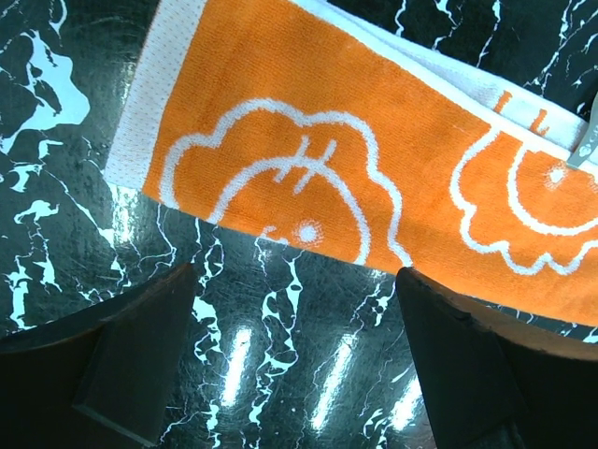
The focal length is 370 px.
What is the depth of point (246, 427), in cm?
29.3
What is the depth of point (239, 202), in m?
0.192
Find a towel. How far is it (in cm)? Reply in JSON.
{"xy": [283, 121], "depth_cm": 18.2}
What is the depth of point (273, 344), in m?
0.258
